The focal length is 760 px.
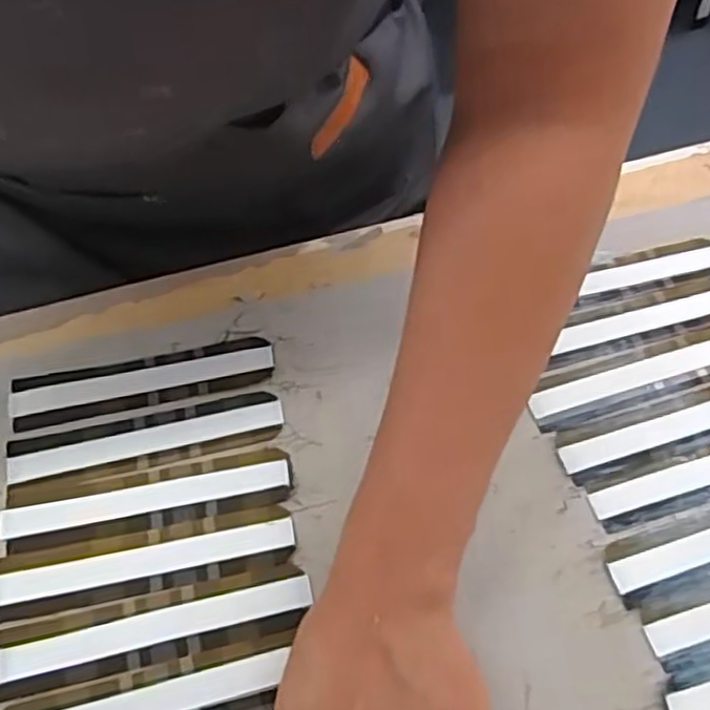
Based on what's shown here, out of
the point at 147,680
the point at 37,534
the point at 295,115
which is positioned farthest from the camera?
the point at 295,115

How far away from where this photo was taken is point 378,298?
46.0cm

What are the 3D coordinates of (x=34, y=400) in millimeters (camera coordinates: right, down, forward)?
(-175, 25, 427)

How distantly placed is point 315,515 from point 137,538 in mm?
89

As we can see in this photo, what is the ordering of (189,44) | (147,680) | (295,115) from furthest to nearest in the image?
(295,115), (147,680), (189,44)

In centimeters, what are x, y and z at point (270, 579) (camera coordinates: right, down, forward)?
(-4.1, 10.8, 36.6)

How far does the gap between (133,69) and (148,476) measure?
0.215 meters

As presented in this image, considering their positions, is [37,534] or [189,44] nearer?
[189,44]

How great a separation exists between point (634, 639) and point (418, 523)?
129mm

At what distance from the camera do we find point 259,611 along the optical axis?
14.05 inches

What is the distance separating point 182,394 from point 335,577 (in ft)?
0.508

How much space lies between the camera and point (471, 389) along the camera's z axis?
29.3cm

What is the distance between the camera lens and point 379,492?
309 millimetres

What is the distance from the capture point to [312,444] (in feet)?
1.329

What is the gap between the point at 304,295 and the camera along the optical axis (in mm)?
462

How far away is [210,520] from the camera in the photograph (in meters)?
0.385

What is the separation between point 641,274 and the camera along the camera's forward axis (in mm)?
455

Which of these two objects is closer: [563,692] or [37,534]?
[563,692]

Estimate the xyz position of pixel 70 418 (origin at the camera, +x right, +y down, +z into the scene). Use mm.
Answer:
(-155, 35, 423)

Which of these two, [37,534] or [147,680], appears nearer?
[147,680]

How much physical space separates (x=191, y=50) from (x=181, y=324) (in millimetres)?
212

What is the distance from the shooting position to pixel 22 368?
437 mm

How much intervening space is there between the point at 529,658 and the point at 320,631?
0.100 m
